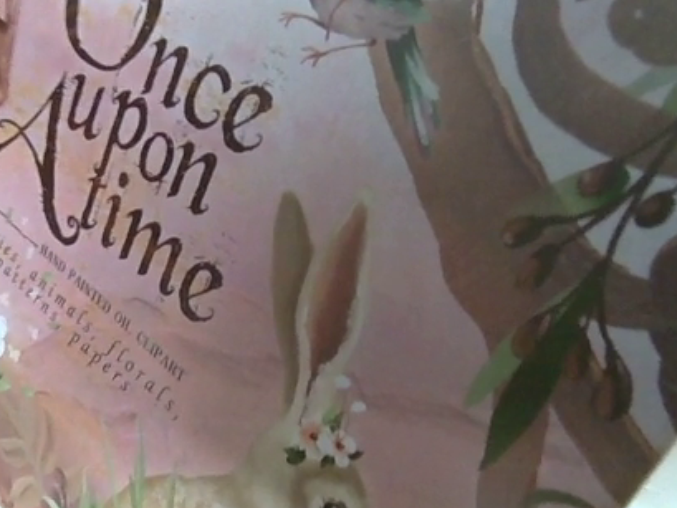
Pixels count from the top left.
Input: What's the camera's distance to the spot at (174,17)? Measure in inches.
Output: around 4.2 in
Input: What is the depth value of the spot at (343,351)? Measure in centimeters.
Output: around 9.1 cm
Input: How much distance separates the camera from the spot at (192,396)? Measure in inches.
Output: around 4.1 in
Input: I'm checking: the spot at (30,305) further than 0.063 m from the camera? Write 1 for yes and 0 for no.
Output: 1
